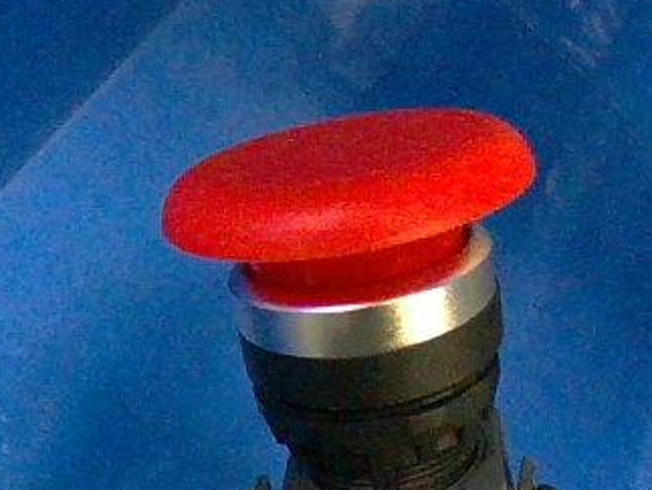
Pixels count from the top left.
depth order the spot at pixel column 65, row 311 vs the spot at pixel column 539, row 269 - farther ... spot at pixel column 539, row 269
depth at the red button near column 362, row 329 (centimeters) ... 7.8
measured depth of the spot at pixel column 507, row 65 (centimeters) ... 45.6
